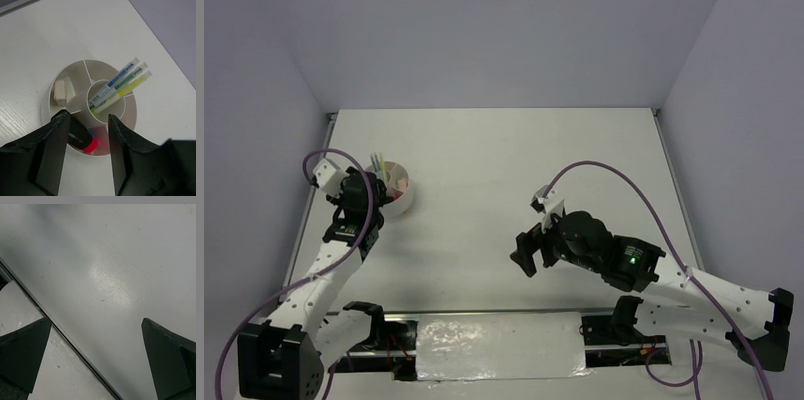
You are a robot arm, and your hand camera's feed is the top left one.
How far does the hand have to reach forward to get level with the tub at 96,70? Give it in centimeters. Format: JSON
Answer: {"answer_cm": 14}
